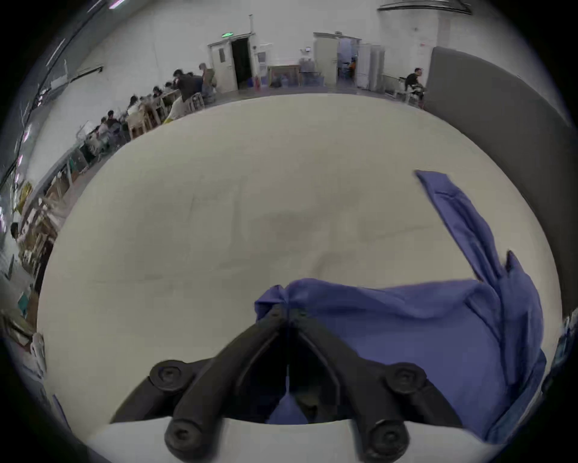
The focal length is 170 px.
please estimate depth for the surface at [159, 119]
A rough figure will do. 3.1 meters
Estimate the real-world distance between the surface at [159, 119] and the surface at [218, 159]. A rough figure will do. 5.4 meters
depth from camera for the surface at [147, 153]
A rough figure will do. 0.4 meters
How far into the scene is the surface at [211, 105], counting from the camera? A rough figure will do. 3.5 meters
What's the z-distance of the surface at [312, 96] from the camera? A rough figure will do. 0.6 meters
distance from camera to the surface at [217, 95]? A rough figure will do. 4.0 meters
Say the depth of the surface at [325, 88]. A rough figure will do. 4.0 meters
